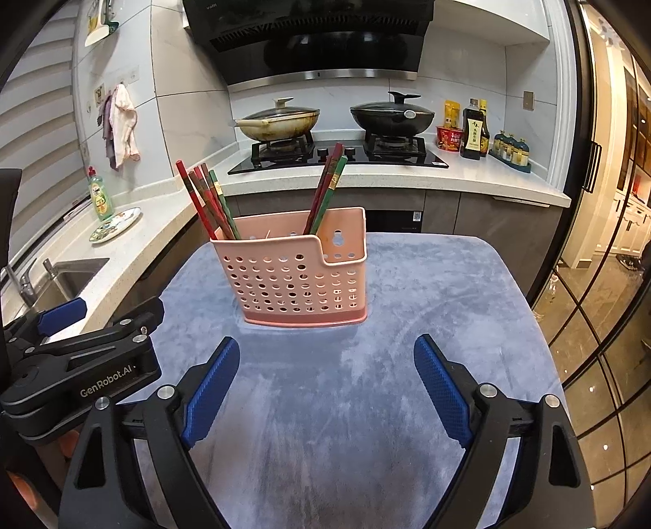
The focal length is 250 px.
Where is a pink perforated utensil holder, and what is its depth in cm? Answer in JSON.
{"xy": [288, 278], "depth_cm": 30.2}
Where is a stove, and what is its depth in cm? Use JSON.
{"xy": [301, 151], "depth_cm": 87.4}
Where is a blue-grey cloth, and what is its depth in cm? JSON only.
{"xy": [328, 432], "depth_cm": 23.2}
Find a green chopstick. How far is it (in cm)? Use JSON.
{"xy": [344, 158], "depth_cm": 24.5}
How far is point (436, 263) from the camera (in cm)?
43.1
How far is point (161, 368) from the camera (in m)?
0.30
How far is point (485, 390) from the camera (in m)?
0.07
